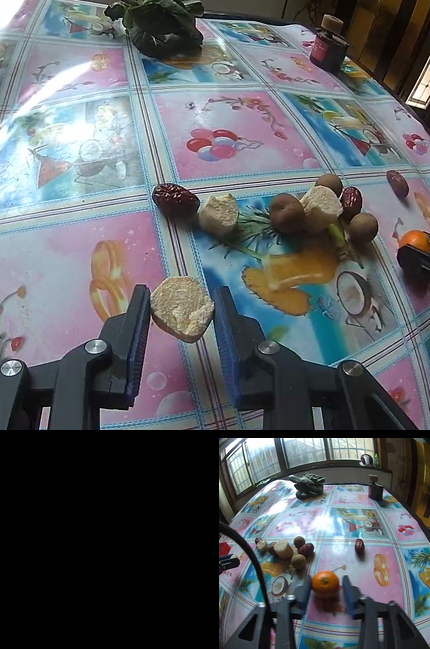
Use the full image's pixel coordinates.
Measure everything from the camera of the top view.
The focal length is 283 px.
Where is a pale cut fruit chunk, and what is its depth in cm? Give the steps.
Position in the image: (181, 312)
Edge pixels: (153, 291), (210, 322)
Span in pixels = √((210 − 153)² + (322 − 291)²) = 65 px
Actual span ≈ 2.7 cm
Distance from the camera = focal length × actual span / span in pixels = 283 × 2.7 / 65 = 11.8 cm
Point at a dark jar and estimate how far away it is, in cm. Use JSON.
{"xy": [328, 47], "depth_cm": 33.1}
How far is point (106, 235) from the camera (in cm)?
17.4
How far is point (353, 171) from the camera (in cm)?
22.8
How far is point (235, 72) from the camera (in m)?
0.31
